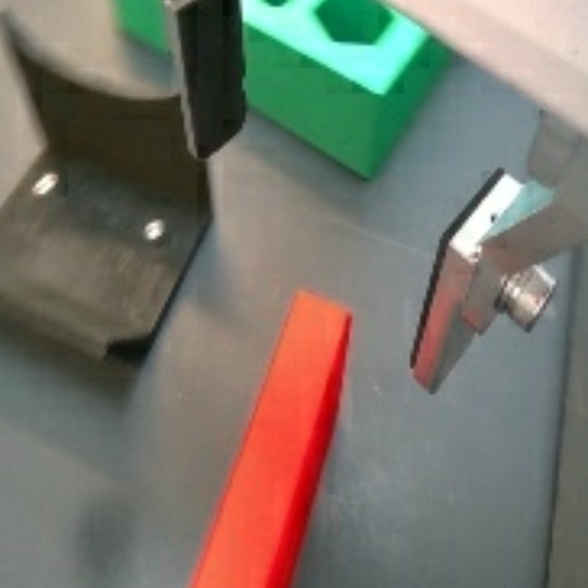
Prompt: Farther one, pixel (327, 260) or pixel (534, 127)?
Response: That would be pixel (534, 127).

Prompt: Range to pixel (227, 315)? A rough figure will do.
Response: About 28 centimetres from the camera.

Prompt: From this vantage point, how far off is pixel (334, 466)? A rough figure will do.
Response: It's about 24 centimetres away.

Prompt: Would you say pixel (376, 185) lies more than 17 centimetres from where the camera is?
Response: Yes.

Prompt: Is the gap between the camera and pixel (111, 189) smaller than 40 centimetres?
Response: Yes.

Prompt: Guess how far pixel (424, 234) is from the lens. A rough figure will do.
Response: It's about 31 centimetres away.

